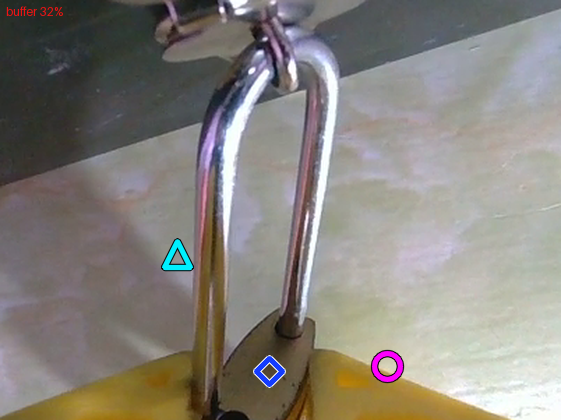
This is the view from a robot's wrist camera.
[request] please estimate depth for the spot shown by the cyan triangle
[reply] 11.6 centimetres
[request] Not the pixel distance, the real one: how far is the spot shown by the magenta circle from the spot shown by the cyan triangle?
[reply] 4.9 centimetres
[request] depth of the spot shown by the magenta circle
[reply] 11.5 centimetres
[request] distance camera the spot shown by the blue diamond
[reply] 8.8 centimetres
